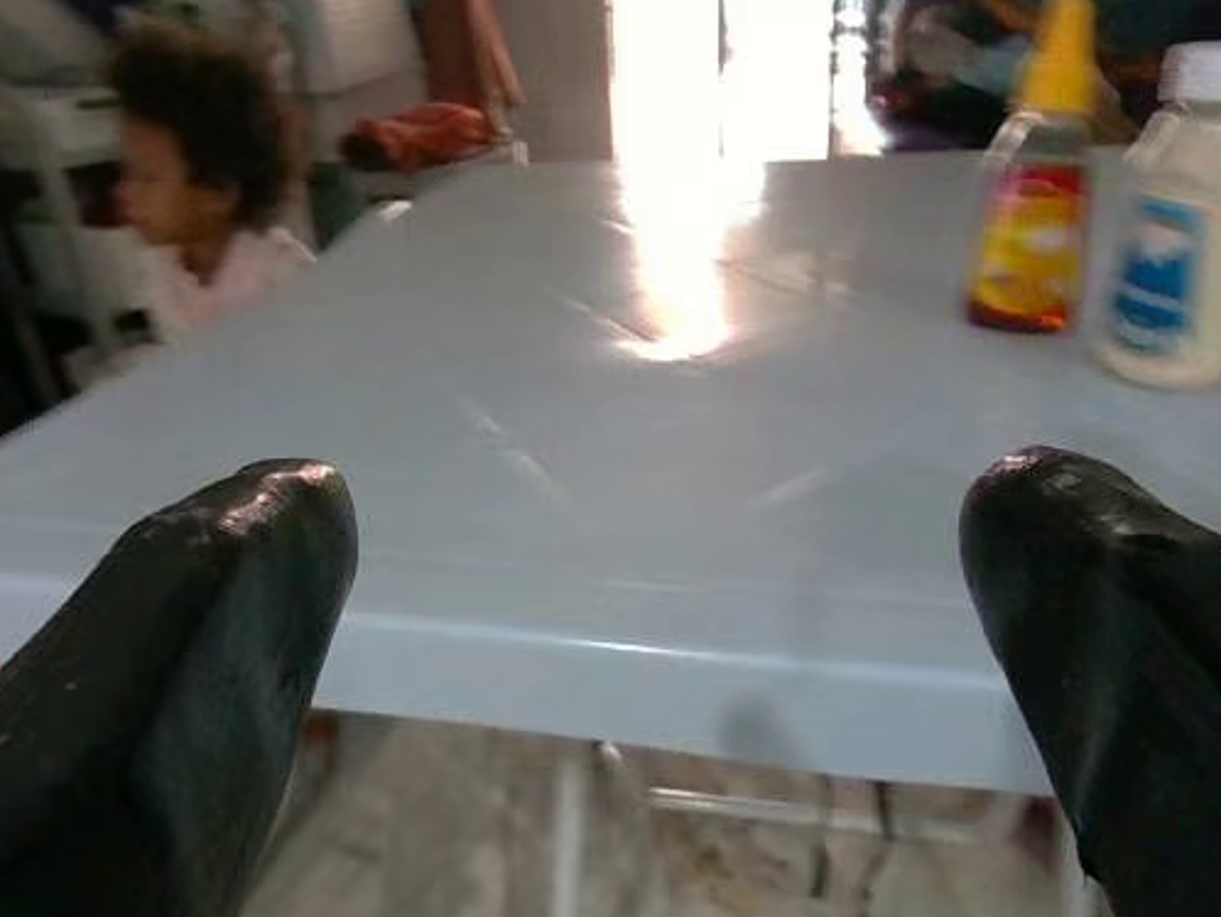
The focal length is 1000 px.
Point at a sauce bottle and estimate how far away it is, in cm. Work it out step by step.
Location: (1023, 285)
Endpoints: (989, 155), (1084, 168)
Size in pixels = sqrt((1084 - 989)**2 + (168 - 155)**2) = 96 px
True size ~ 4.0 cm
Distance = focal length * true size / size in pixels = 1000 * 4.0 / 96 = 41.7 cm
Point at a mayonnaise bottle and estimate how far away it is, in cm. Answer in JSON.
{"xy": [1209, 163], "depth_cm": 36.1}
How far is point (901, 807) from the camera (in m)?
1.097
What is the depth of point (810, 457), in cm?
38.2
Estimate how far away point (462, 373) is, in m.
0.489
